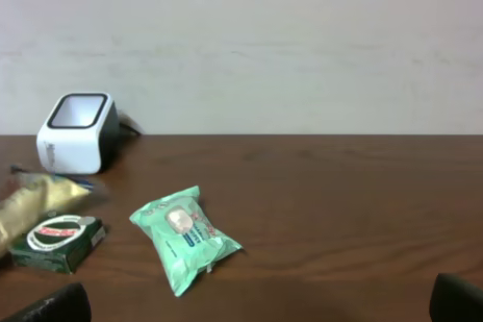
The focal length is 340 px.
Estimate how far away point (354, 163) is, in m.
0.521
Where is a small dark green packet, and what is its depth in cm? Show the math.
Location: (54, 246)
Edge pixels: (18, 238), (94, 246)
Apparent span = sqrt((94 - 18)^2 + (246 - 238)^2) = 76 px
Actual span: about 7.1 cm
Depth = focal length * actual span / apparent span = 340 * 7.1 / 76 = 31.8 cm
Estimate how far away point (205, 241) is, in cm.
31.8
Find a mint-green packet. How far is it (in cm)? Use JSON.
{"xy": [194, 245], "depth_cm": 31.4}
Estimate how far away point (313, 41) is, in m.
0.533
